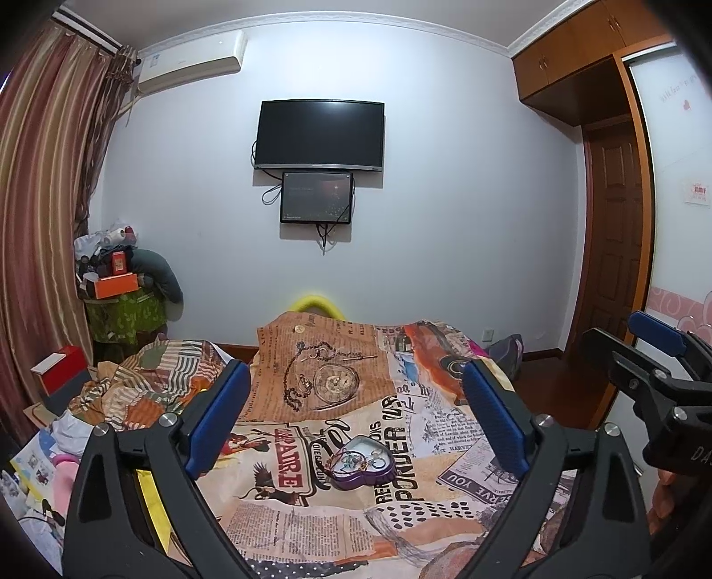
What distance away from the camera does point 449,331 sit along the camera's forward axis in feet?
3.274

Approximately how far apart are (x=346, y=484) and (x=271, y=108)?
1.717 meters

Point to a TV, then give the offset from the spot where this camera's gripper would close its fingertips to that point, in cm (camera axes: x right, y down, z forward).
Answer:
[320, 136], offset (-20.2, -88.0, 123.7)

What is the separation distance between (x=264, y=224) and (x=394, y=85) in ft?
3.973

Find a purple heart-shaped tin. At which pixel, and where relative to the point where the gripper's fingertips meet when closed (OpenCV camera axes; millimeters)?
[362,465], offset (10, 240, 227)

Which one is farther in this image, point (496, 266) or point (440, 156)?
point (496, 266)

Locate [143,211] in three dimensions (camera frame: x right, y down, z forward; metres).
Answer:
(-1.451, -0.510, 1.388)

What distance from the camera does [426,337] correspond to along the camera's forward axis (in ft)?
3.198

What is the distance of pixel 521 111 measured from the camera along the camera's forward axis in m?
1.465

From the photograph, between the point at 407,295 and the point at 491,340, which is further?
the point at 491,340

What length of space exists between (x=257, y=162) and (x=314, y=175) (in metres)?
0.344

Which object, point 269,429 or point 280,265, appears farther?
point 280,265

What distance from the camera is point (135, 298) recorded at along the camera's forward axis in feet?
3.840

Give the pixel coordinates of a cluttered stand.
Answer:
[119,303]

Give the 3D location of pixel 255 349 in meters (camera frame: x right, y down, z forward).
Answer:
(-0.397, 0.245, 1.006)

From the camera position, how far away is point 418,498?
30.4 centimetres

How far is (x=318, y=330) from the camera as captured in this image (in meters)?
0.864

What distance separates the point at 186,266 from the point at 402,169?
4.824ft

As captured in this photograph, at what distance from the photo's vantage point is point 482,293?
173.6 centimetres

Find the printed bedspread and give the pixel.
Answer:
[311, 525]

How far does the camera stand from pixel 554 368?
1747mm
